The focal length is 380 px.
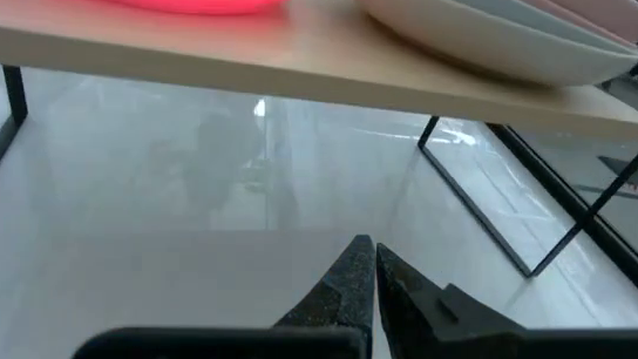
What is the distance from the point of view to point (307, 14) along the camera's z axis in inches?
8.34

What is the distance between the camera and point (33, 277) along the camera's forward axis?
0.662 ft

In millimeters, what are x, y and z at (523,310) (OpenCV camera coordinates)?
(150, 96, 270)

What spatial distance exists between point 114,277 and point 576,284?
346 millimetres

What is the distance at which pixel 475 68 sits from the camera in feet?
0.673

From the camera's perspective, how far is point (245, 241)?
0.850ft

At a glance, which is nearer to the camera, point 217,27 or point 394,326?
point 394,326

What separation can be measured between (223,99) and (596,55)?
338 millimetres

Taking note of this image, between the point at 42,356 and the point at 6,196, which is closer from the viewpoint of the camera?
the point at 42,356

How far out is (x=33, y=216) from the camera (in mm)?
233

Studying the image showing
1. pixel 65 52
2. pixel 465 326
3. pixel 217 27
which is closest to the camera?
pixel 465 326

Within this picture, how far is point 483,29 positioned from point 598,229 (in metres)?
0.311

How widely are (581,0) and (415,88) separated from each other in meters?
0.079

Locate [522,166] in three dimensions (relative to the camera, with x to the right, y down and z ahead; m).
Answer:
(0.260, -0.017, 0.474)

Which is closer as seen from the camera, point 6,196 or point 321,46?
point 321,46

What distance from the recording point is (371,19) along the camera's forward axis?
9.40 inches

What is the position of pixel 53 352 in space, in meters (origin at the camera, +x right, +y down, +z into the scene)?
(-0.122, 0.079, 0.176)

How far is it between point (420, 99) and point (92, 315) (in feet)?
0.633

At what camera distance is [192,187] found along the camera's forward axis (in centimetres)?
29.0

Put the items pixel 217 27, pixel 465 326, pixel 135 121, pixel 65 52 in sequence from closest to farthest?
1. pixel 465 326
2. pixel 65 52
3. pixel 217 27
4. pixel 135 121

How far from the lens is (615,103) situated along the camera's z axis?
24.7 centimetres

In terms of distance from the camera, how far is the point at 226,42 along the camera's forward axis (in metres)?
0.150

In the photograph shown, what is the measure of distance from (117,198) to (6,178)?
0.068 meters
